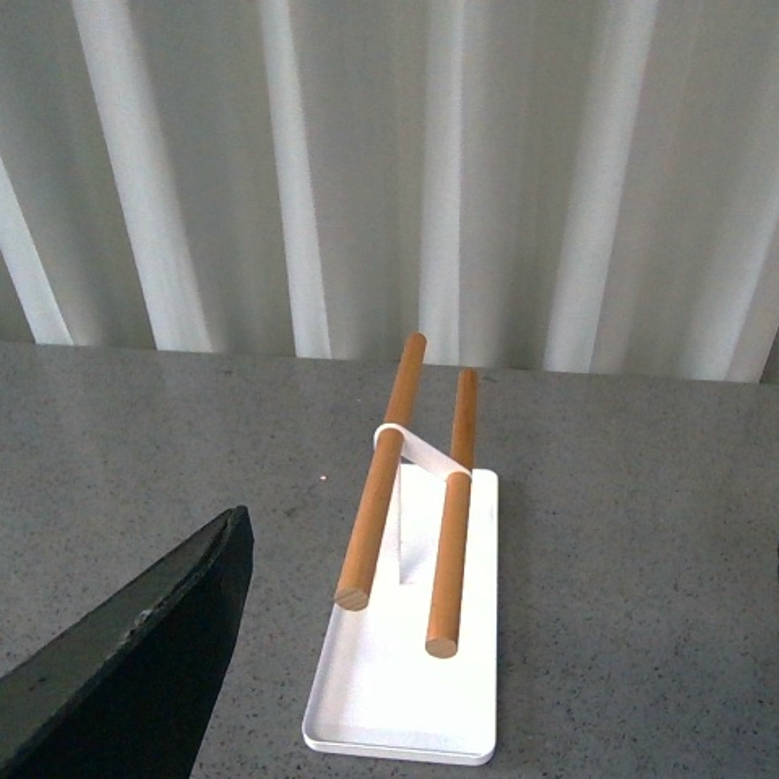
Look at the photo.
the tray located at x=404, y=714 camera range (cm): 36
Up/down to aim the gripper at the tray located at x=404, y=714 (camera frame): down
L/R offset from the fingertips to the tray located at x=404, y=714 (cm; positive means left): 3
